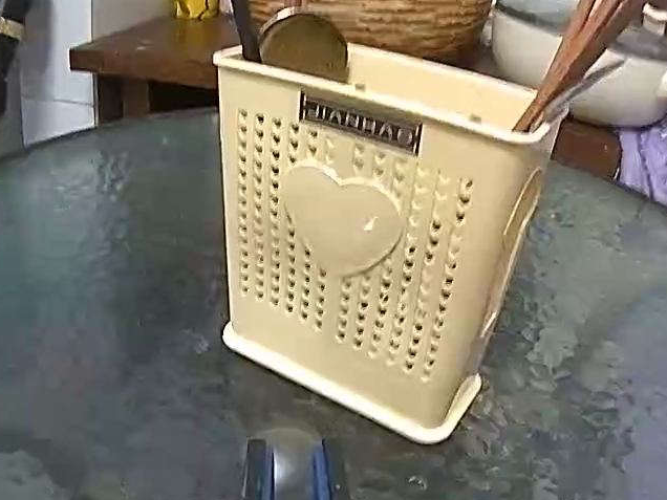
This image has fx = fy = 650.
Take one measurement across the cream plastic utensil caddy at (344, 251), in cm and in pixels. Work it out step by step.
Actual span ≈ 17.2 cm
Edge pixels: (310, 389), (395, 53)
Span in the image = √((395 - 310)² + (389 - 53)²) = 347 px
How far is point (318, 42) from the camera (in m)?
0.288
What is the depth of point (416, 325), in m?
0.274
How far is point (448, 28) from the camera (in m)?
0.820
